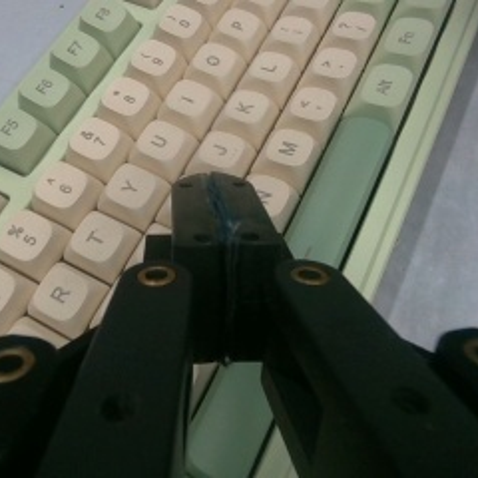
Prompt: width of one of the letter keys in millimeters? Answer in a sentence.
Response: A gripper closing on one of the letter keys needs an opening of about 16 mm.

